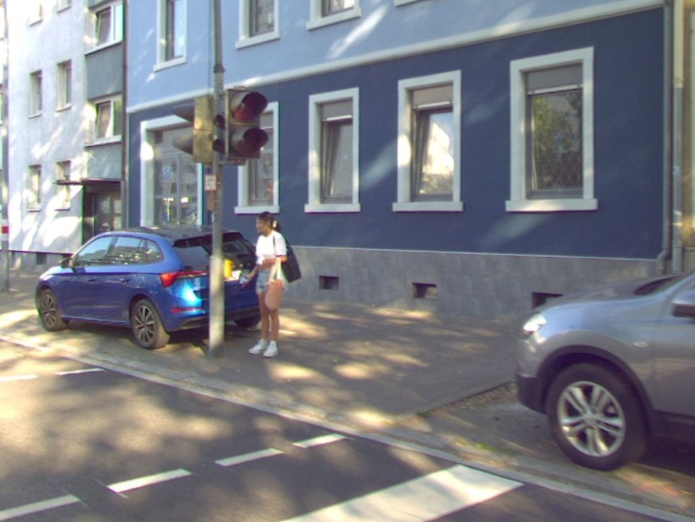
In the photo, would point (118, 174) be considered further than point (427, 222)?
Yes

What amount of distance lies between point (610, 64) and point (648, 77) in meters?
0.58

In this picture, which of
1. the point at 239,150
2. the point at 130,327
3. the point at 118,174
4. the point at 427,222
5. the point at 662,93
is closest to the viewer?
the point at 239,150

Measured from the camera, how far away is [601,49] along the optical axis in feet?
30.8

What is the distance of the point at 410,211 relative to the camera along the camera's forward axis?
11.9 m

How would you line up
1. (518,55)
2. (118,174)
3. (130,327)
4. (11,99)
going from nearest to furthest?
(130,327) → (518,55) → (118,174) → (11,99)

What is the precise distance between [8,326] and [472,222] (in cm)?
760

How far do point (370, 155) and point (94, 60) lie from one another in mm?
10916

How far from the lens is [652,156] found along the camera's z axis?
8.93m

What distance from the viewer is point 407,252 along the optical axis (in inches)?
473

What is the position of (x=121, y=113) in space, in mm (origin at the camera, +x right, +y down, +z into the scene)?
(-5567, -3573, 18774)

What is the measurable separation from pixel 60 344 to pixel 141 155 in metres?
8.47

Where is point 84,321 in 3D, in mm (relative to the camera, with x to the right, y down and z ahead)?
(-3605, 801, 10688)

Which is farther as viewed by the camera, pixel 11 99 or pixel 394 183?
pixel 11 99

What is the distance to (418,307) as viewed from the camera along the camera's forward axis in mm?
11754

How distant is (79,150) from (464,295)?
13559mm

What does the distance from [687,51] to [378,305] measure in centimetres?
610

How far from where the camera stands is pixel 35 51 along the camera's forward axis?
75.0 feet

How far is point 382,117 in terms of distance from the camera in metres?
12.4

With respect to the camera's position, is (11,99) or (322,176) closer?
(322,176)

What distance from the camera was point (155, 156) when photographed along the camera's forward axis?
18.1 meters

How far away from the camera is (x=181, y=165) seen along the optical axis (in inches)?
683

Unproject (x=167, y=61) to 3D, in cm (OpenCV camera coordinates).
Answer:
(-420, -456, 1760)
